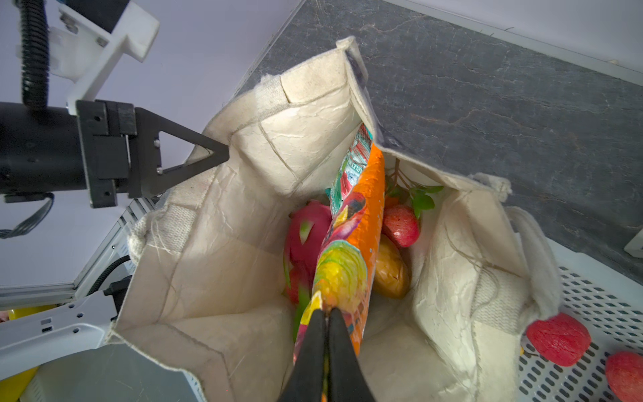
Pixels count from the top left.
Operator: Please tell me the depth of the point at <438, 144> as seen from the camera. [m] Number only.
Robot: 0.400
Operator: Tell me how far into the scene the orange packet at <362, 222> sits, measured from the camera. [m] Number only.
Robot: 0.120
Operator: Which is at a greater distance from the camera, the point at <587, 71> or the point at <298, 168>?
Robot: point at <587, 71>
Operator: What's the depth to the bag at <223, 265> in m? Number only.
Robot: 0.250
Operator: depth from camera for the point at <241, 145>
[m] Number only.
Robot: 0.253
